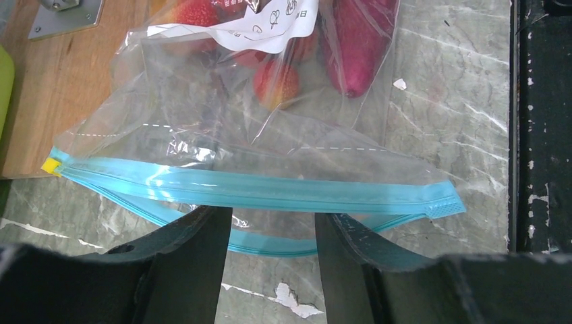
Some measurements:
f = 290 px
> Which way should the end effector shift to line up with the blue zip strip near (215, 187), left or right?
Left
